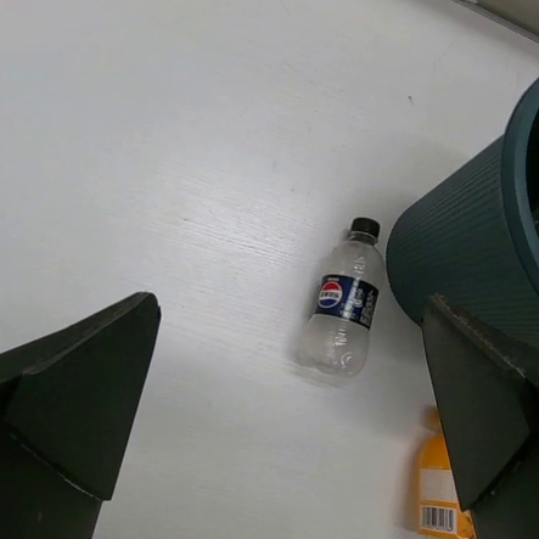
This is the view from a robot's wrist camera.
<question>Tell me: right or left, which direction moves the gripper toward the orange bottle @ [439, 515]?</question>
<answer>right</answer>
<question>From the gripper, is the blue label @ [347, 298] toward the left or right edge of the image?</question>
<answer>right</answer>
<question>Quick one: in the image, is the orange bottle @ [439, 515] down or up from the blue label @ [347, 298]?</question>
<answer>down</answer>
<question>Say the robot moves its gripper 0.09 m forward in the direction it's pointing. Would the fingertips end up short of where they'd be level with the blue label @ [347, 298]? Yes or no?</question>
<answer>Yes</answer>
